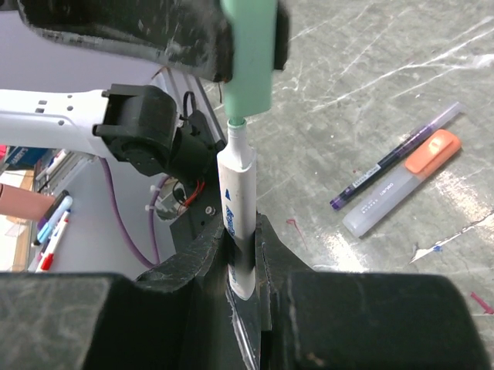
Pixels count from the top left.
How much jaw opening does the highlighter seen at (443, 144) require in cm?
2.3
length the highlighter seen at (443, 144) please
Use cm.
11.6
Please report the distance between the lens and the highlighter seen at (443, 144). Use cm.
24.8
